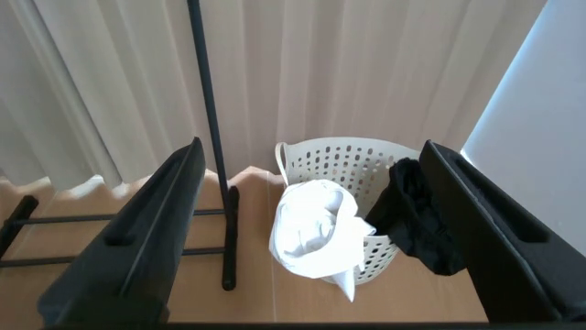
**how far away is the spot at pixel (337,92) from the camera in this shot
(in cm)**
102.9cm.

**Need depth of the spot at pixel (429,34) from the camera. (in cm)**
92.1cm.

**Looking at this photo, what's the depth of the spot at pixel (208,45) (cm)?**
I'd say 88.3cm.

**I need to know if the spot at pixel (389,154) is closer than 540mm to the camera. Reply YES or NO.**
NO

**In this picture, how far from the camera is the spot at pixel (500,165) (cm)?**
Maybe 107.6cm.

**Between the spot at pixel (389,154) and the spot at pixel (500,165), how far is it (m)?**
The distance is about 0.460m.

